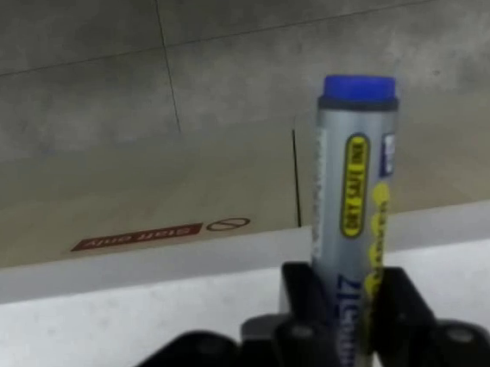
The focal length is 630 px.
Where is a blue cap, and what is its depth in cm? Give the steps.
Location: (357, 88)
Opposite edges: (324, 87), (395, 89)
Span in the image = √((395 − 324)² + (89 − 87)²) = 71 px
Physical span ≈ 1.6 cm
Depth = focal length × physical span ÷ span in the image = 630 × 1.6 ÷ 71 = 14.2 cm
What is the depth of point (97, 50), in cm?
106.6
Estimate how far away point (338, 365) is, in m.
0.114
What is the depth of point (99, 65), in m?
1.071
